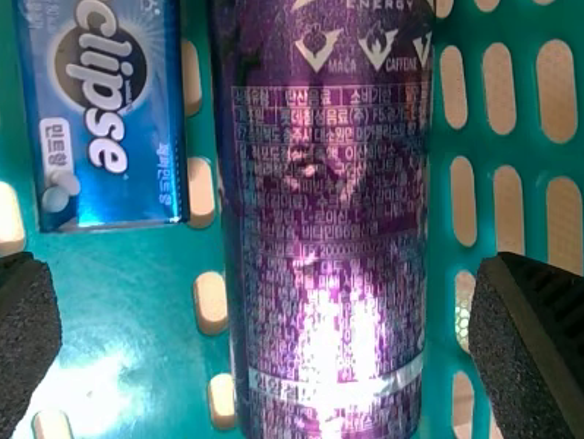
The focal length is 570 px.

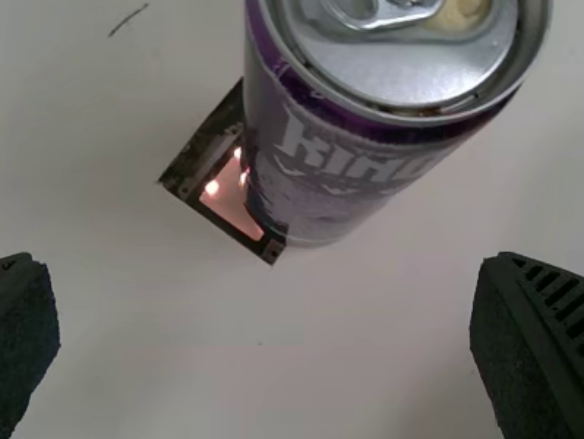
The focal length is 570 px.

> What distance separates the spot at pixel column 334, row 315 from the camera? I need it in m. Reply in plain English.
The image puts the spot at pixel column 334, row 315 at a depth of 0.242 m.
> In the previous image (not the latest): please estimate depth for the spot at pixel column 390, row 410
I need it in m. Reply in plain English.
The range from the camera to the spot at pixel column 390, row 410 is 0.151 m.
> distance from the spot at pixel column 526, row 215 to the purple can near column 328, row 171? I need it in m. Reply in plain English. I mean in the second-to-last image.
Measured in 3D, the distance from the spot at pixel column 526, row 215 to the purple can near column 328, row 171 is 0.053 m.
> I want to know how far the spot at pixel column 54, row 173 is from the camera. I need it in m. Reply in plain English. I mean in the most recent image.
The camera sees the spot at pixel column 54, row 173 at a depth of 0.239 m.
